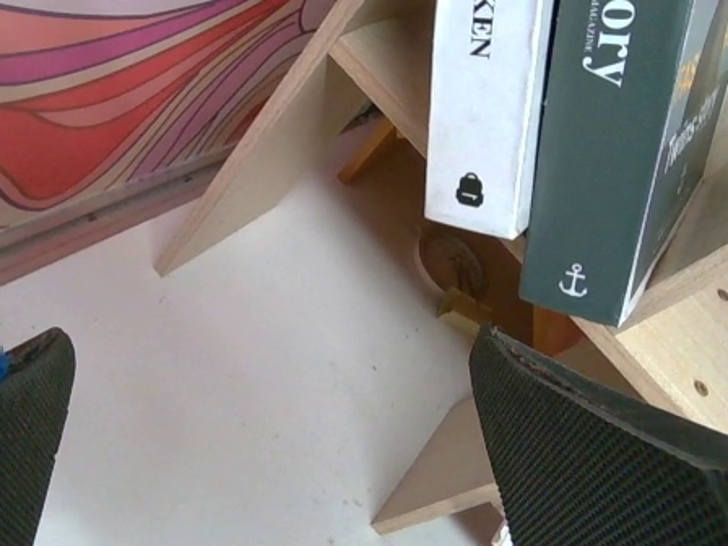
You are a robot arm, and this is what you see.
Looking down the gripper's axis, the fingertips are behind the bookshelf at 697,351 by 0.088 m.
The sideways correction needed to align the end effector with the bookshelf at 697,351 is 0.213 m right.
